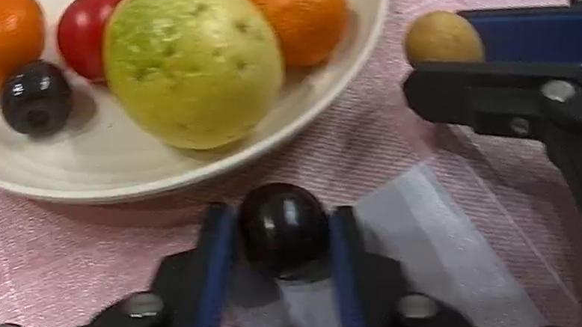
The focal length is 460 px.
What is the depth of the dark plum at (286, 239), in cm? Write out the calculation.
Real size ≈ 2.3 cm
Edges: (274, 183), (293, 270)
Size in the image = sqrt((293 - 274)^2 + (270 - 183)^2) = 89 px
Depth = focal length * real size / size in the image = 460 * 2.3 / 89 = 11.9 cm
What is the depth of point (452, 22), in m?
0.13
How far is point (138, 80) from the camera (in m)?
0.11
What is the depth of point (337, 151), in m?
0.15
